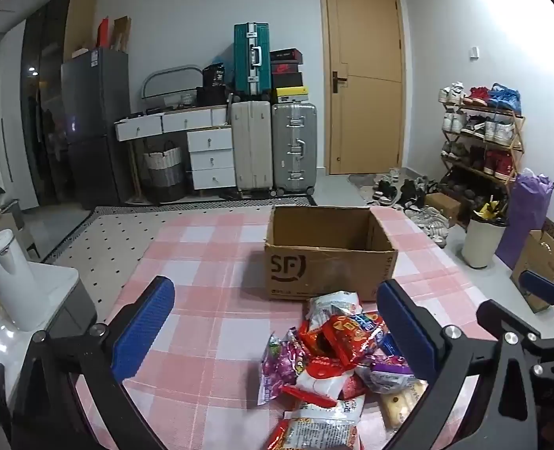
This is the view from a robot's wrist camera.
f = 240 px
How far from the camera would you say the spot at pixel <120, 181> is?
212 cm
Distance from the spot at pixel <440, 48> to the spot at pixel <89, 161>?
413 cm
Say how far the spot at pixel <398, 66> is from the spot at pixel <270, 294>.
340 cm
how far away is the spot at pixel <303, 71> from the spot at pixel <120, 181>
241 cm
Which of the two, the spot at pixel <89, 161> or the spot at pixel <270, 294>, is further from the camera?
The spot at pixel <89, 161>
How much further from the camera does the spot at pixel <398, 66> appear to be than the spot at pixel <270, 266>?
200 cm
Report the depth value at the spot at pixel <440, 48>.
177 cm
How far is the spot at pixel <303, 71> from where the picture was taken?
244 cm
